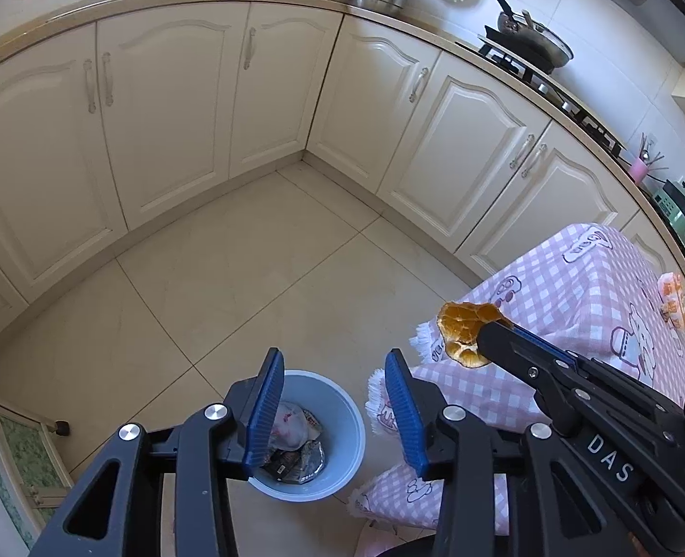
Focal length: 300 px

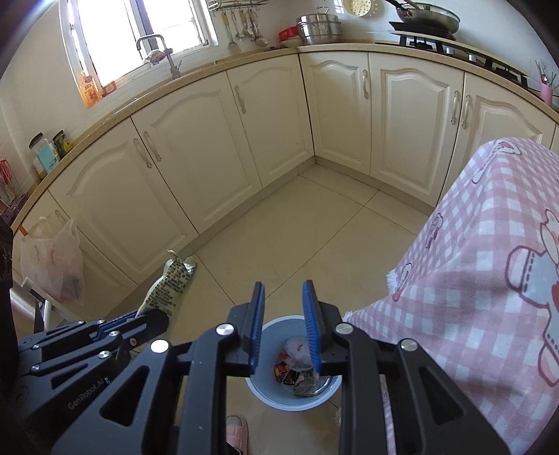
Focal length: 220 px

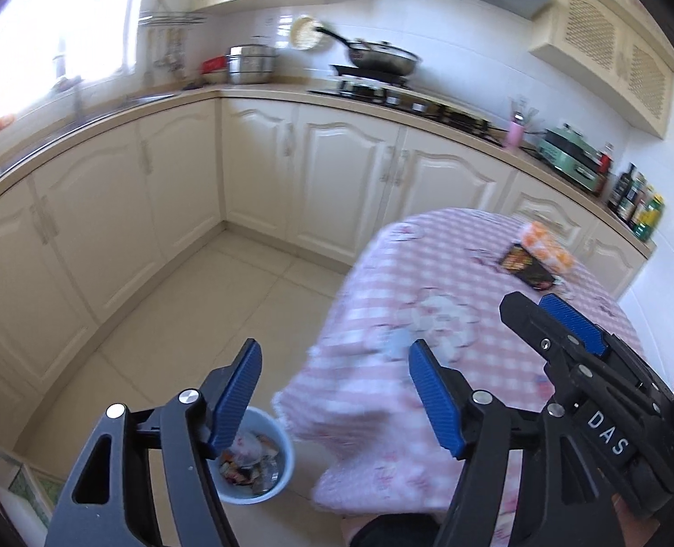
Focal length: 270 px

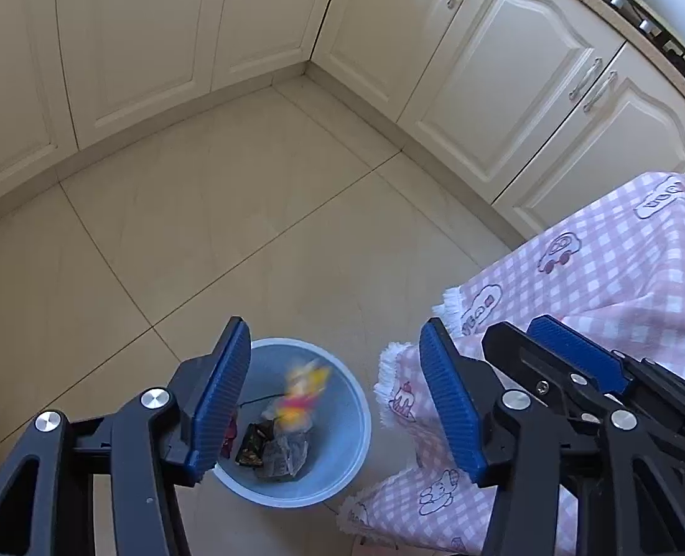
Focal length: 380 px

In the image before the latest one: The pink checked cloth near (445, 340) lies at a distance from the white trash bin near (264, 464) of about sixty-five centimetres.
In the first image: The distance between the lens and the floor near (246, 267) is ninety-five centimetres.
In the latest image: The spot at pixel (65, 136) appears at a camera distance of sixty-nine centimetres.
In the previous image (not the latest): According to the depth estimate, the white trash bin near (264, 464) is fifty-nine centimetres from the camera.
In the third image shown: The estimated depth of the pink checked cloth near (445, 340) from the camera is twenty-four centimetres.
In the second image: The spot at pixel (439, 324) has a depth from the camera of eleven centimetres.
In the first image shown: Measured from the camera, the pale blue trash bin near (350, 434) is fifty-three centimetres away.
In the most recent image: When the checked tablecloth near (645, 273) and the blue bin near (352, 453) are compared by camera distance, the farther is the blue bin.
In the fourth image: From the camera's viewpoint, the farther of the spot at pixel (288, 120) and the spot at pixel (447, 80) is the spot at pixel (288, 120).
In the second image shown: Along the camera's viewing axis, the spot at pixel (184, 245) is one hundred two centimetres out.
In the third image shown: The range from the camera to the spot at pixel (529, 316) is eleven centimetres.
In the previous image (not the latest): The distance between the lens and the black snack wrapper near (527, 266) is thirty-three centimetres.
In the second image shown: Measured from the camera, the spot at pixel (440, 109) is fifty-five centimetres away.
